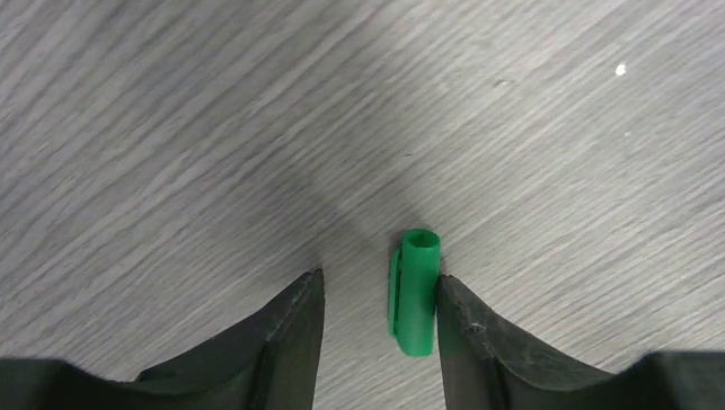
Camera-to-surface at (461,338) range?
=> 9.6 cm.
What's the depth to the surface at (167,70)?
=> 12.0 cm.
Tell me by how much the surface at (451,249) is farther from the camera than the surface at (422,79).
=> 2.4 cm.
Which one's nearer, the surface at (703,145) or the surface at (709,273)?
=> The surface at (703,145).
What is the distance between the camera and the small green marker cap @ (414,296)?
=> 14.3 cm.
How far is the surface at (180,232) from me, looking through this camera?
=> 14.1 cm.
